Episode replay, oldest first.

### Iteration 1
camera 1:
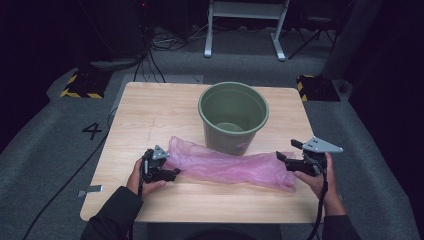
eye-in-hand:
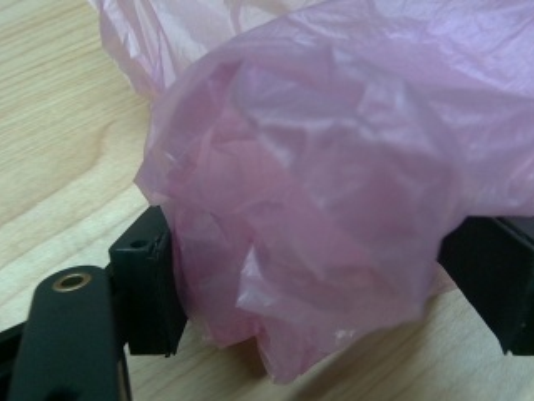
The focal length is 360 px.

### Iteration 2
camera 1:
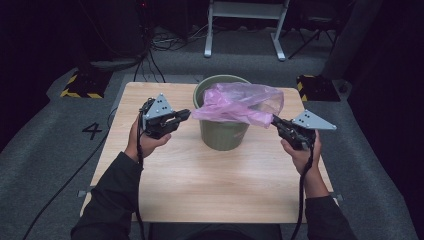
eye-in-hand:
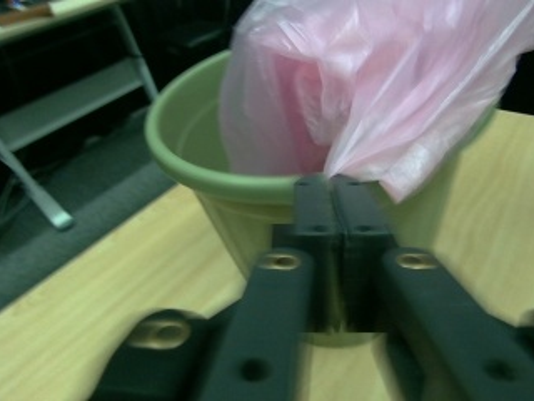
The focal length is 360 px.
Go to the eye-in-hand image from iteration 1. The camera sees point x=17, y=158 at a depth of 12.7 centimeters.
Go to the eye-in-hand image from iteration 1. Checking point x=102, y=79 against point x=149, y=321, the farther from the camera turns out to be point x=102, y=79.
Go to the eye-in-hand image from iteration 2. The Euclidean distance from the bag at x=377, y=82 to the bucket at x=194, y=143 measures 18.4 centimeters.
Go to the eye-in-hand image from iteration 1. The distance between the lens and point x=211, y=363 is 9.4 centimeters.
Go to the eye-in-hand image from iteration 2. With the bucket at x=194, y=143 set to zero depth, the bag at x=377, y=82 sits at -15.7 centimeters.
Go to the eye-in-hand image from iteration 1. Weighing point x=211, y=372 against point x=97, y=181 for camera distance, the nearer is point x=211, y=372.
